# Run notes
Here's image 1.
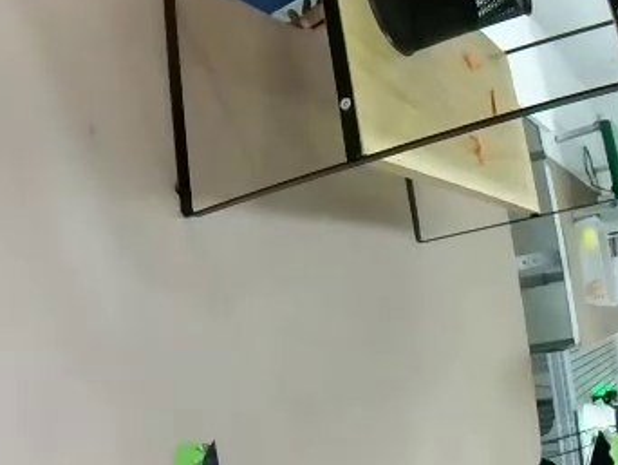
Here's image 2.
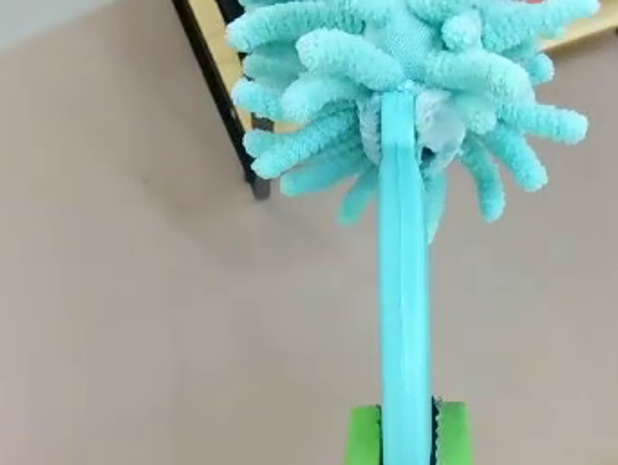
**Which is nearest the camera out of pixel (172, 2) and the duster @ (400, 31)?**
duster @ (400, 31)

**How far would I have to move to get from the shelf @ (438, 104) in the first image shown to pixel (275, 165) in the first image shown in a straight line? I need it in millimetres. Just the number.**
164

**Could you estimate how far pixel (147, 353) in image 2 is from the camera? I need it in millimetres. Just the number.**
541

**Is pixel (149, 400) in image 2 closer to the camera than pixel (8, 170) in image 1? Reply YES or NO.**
NO

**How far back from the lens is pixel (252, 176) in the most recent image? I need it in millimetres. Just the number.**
549

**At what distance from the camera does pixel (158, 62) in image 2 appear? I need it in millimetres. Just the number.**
560

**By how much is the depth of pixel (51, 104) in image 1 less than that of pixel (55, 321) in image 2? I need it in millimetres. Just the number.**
129

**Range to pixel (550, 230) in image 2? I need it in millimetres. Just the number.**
575

